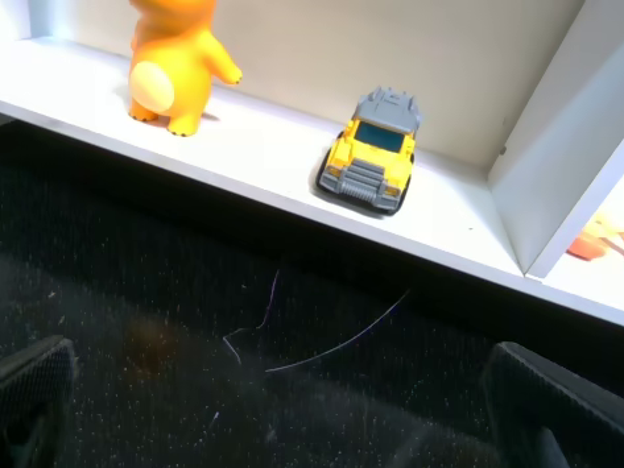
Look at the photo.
A pointer held at the orange duck should indicate the truck. Which way in the image does it aim horizontally, right or left? right
Would the orange duck appear on the left or right if this photo were shown mirrored? right
